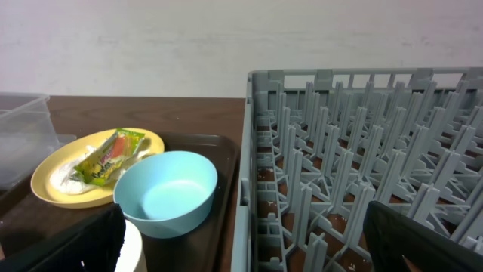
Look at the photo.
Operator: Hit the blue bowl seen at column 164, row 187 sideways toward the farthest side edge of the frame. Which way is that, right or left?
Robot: Right.
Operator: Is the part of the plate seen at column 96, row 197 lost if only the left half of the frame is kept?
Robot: No.
